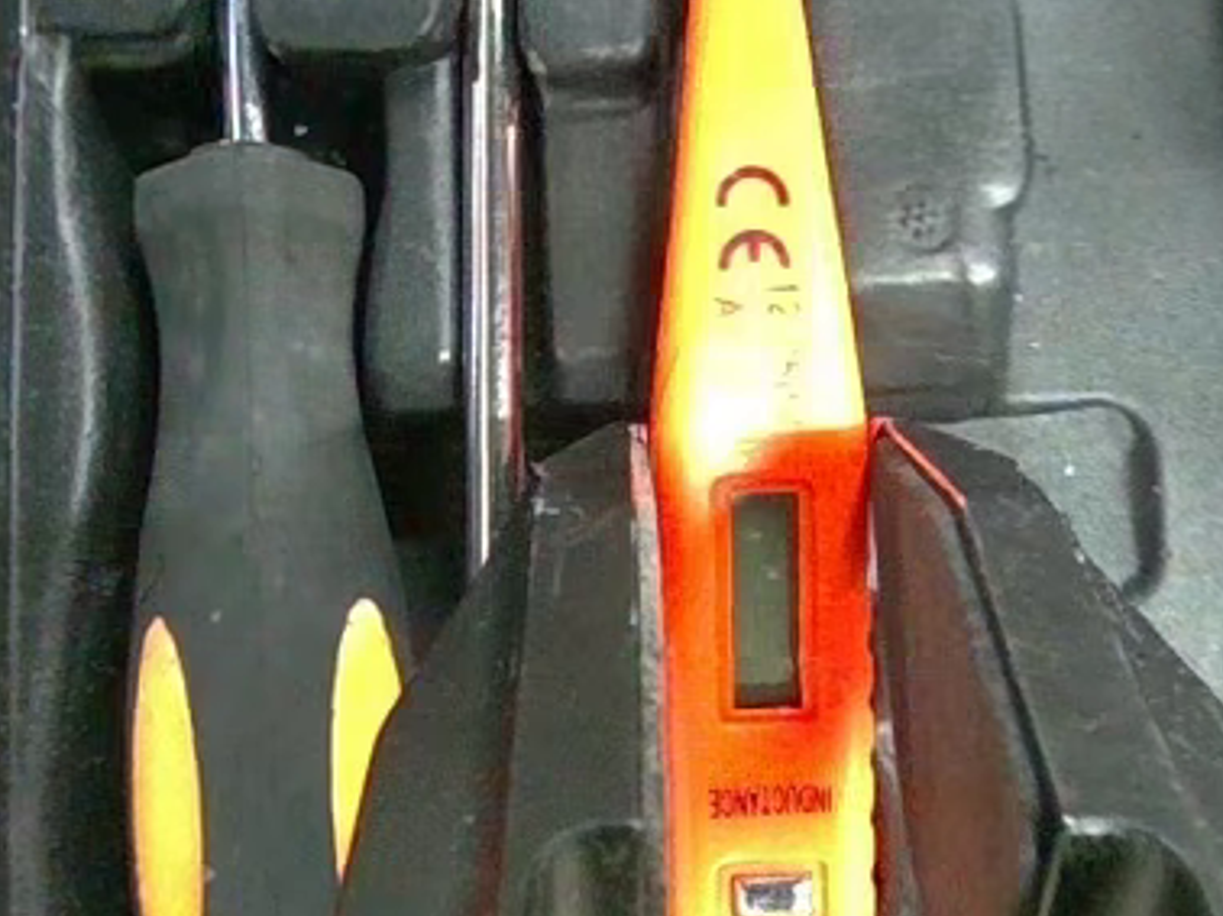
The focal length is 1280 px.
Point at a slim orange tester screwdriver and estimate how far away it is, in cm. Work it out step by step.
Position in the image: (758, 108)
Edge pixels: (651, 384), (861, 381)
Apparent size = √((861 - 651)² + (384 - 381)²) = 210 px
True size ≈ 1.6 cm
Depth = focal length × true size / apparent size = 1280 × 1.6 / 210 = 9.8 cm
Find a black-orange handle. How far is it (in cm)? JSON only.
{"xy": [260, 691], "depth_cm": 9.6}
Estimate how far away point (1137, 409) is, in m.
0.122
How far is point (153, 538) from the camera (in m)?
0.101
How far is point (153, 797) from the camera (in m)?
0.098
